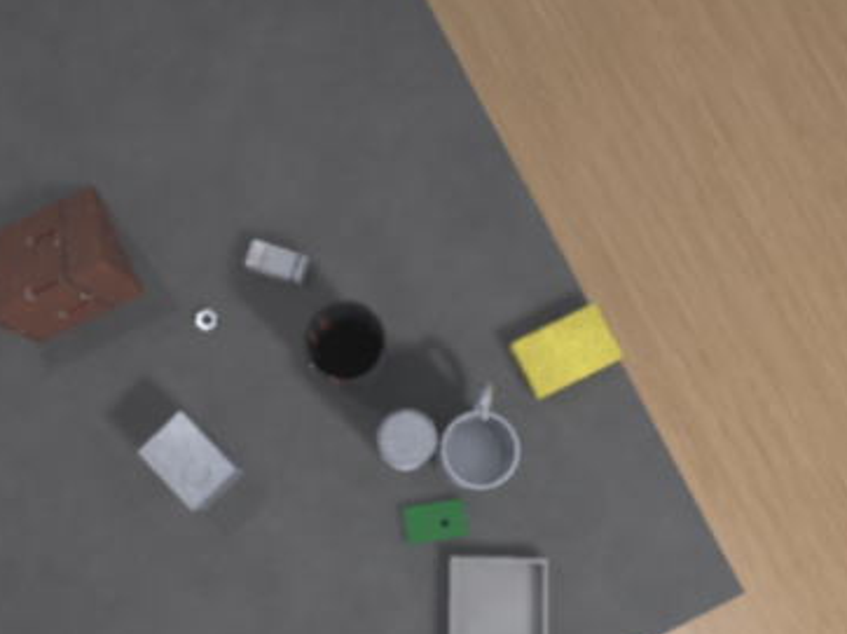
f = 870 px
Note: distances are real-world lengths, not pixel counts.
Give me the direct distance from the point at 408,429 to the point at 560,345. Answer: approx. 21 cm
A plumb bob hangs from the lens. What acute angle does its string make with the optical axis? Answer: approx. 11°
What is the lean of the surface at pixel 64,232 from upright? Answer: approx. 45°
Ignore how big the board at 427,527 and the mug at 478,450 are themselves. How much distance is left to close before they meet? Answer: approx. 1 cm
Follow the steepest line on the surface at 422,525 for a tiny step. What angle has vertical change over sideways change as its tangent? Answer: approx. 0°
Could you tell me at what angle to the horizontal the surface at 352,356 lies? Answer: approx. 0°
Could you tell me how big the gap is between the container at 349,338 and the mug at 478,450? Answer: approx. 9 cm
